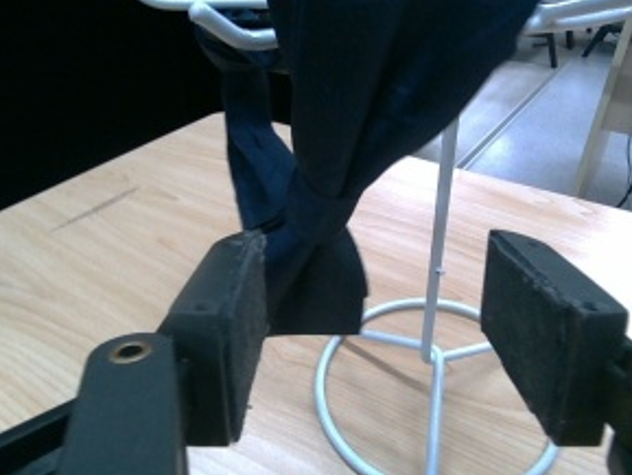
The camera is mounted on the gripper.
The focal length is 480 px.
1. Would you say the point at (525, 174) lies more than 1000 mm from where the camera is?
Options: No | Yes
Yes
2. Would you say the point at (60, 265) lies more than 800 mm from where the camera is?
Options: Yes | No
No
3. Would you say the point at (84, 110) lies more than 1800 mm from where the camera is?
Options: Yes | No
No
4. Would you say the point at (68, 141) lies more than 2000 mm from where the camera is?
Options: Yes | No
No
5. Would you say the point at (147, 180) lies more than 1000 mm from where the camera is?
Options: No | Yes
No
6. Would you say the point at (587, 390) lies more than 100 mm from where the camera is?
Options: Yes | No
No
